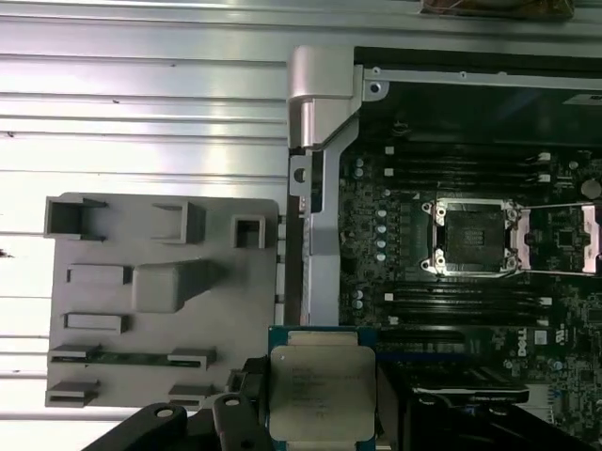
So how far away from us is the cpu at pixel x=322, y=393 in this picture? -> around 14.5 cm
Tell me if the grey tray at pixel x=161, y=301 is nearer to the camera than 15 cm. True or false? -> false
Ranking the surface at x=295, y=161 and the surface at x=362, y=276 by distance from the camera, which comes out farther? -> the surface at x=362, y=276
